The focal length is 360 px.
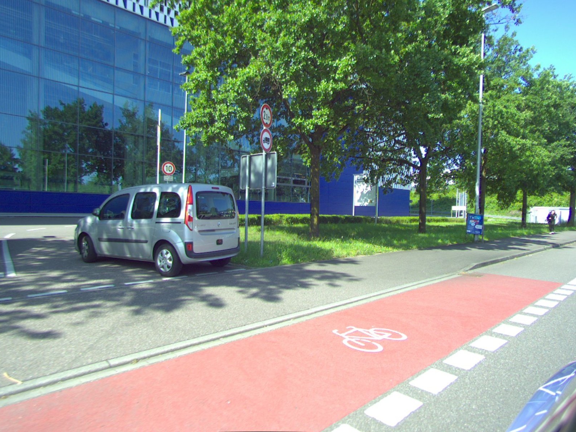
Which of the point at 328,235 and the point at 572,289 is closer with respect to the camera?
the point at 572,289

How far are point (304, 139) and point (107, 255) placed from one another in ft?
32.2

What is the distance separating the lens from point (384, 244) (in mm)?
13237

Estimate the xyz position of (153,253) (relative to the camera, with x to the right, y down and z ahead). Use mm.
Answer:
(-2669, 715, 6910)

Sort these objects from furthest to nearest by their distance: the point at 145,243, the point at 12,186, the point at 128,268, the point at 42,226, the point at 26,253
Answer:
the point at 12,186, the point at 42,226, the point at 26,253, the point at 128,268, the point at 145,243

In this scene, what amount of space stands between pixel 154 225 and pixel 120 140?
47217 millimetres

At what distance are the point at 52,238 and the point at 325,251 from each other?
34.1 ft

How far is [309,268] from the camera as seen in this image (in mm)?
8372

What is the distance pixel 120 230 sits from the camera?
7282mm

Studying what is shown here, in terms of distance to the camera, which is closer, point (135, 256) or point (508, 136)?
point (135, 256)

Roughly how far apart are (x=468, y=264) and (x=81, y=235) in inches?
396

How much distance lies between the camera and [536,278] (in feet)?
27.9

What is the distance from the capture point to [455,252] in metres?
12.2

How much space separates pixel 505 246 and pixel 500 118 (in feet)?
22.8

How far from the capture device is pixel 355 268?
8.79 metres

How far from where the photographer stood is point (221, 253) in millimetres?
6991

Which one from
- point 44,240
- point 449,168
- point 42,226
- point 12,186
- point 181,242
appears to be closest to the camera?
point 181,242

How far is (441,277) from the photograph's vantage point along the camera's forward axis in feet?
28.1

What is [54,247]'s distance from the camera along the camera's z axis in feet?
34.6

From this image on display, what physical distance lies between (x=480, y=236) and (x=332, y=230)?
7.46 m

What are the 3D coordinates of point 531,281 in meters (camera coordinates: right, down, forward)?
(5.30, 1.37, 8.19)

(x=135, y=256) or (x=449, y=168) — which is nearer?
(x=135, y=256)

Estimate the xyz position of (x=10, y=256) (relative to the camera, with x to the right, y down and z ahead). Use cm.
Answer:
(-700, 98, 858)
